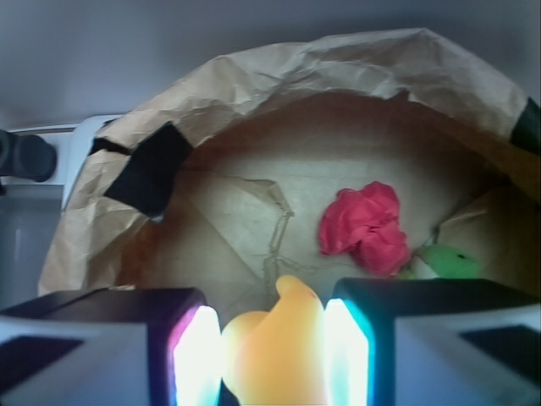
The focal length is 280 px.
[request] Which has more distance from the camera: the spot at [136, 252] or the spot at [381, 109]?
[reply] spot at [136, 252]
[request] Looking at this photo, what's the depth of the spot at [141, 168], in centimeters? Round it. Digits only.
[reply] 11
[request] The spot at [226, 162] — depth, in centimeters? Round it. Digits only.
[reply] 20
[request] In this picture, how far from the camera is the spot at [132, 189], in centimeters? Round it. Digits only.
[reply] 11
[request] Of the two, the spot at [516, 274] and the spot at [51, 183], which one is farther back?
[reply] spot at [51, 183]
